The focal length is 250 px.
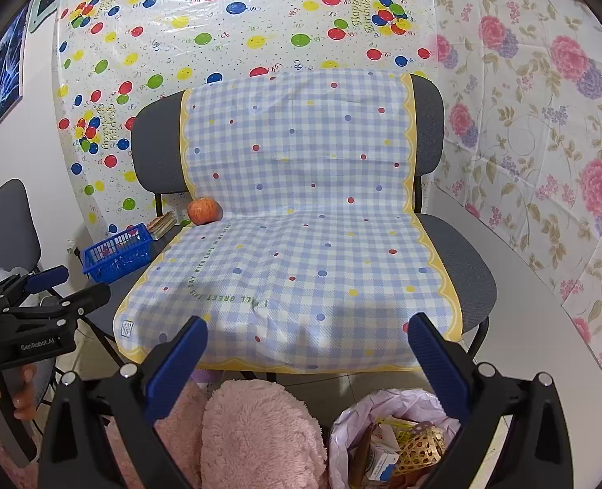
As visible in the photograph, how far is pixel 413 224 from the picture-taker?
50.7 cm

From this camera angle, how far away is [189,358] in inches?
3.38

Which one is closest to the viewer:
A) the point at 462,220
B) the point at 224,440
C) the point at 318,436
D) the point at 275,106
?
the point at 224,440

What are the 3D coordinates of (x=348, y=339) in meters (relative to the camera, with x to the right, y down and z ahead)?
(0.062, 0.125, 0.305)

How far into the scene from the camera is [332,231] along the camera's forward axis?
1.671ft

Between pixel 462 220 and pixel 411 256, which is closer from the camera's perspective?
pixel 411 256

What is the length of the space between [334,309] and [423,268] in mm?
176

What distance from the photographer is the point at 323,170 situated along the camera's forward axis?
56.0 centimetres

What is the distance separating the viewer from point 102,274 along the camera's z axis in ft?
1.265

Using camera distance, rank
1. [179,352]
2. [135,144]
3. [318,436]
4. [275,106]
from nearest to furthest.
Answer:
[179,352] < [318,436] < [275,106] < [135,144]

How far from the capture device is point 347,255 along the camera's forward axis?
0.432 metres

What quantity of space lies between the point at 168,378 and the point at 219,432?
21.6cm

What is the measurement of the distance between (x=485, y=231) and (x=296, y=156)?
22.73 inches

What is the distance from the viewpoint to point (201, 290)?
0.374 meters

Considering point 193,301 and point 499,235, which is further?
point 499,235

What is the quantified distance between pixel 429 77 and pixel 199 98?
2.337 ft

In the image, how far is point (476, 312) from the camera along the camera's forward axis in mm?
299

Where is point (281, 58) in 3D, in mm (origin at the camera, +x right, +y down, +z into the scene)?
(-56, -515, 545)

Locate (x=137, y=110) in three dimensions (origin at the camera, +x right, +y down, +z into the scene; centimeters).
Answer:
(-48.8, -40.2, 54.1)

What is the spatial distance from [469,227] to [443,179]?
20.3 cm

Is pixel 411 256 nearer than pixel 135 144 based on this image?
Yes

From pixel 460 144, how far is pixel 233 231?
71.8 cm

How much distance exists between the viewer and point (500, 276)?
0.528 m
